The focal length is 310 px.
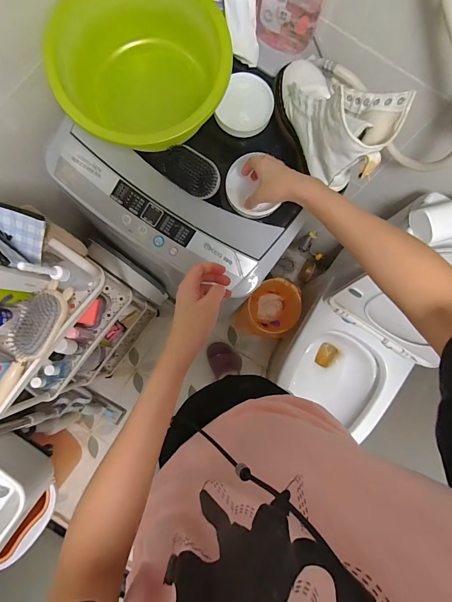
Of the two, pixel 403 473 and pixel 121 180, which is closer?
pixel 403 473

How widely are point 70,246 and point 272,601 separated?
511 mm

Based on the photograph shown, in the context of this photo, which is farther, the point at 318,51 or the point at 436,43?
the point at 318,51

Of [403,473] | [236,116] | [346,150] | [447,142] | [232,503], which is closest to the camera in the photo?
[403,473]

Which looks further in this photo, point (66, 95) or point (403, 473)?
point (66, 95)

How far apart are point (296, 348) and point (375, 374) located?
0.944ft

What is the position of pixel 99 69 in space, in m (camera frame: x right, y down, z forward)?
(-0.215, -0.394, 0.534)

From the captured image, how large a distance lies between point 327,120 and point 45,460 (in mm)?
787

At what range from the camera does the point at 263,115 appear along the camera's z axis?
0.546m

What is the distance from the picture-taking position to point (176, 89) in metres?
0.569

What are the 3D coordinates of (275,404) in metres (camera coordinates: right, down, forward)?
(0.078, 0.163, 0.496)

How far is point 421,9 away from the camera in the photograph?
46.4 centimetres

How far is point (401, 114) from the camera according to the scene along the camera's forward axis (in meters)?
0.418

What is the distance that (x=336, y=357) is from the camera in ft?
3.824

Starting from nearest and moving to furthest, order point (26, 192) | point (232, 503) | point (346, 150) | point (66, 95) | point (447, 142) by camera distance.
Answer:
point (232, 503) → point (346, 150) → point (66, 95) → point (447, 142) → point (26, 192)

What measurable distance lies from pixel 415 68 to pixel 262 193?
1.250ft

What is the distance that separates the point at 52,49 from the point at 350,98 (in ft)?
1.461

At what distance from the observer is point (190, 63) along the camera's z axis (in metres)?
0.543

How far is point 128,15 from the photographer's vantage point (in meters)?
0.498

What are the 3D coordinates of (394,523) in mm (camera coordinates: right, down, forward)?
(116, 154, 217)

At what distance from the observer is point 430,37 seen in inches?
19.04

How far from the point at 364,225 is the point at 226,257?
271 millimetres

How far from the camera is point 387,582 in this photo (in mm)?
199
